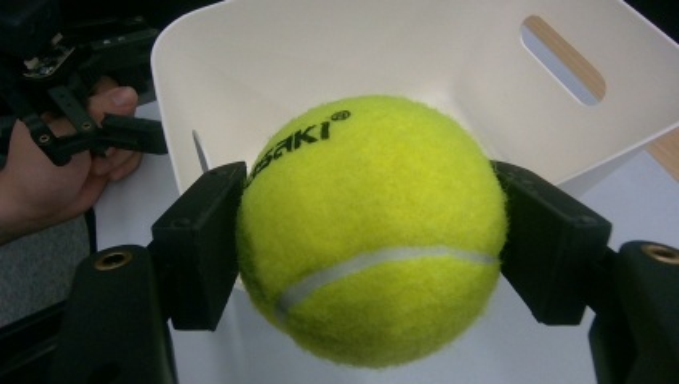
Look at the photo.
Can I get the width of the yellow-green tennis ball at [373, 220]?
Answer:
6.1 centimeters
